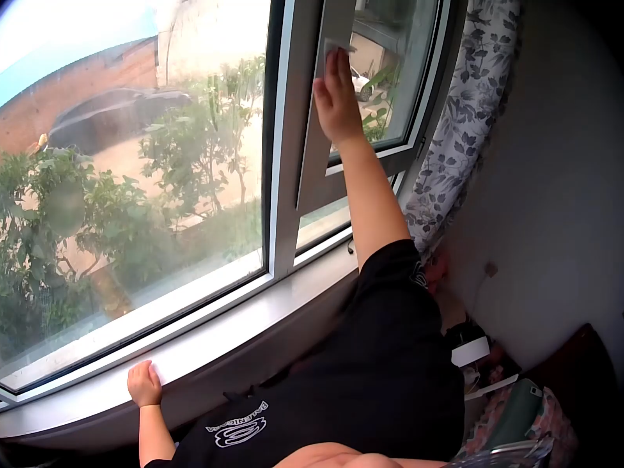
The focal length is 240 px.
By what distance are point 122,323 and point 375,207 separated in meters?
0.729

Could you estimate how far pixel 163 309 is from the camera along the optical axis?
540 millimetres

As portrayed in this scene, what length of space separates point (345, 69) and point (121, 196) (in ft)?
4.980

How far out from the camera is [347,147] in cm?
34.7

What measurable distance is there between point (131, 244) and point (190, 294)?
821mm

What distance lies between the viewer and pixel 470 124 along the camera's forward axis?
398 millimetres

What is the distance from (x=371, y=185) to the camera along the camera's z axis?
13.63 inches

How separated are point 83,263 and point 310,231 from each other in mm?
1881

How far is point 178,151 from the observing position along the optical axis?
1407mm

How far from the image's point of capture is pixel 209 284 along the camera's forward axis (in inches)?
25.52

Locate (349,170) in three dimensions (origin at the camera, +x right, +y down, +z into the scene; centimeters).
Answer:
(6.0, -9.9, 36.1)

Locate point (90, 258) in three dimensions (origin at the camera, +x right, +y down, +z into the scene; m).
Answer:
(-1.723, 0.193, 1.259)

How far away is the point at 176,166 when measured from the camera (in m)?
1.394

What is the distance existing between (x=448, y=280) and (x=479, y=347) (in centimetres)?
71.6

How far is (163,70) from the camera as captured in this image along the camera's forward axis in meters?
4.388

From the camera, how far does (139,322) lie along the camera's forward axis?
1.648 ft

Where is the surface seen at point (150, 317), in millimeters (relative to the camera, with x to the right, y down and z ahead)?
(-438, 232, 517)
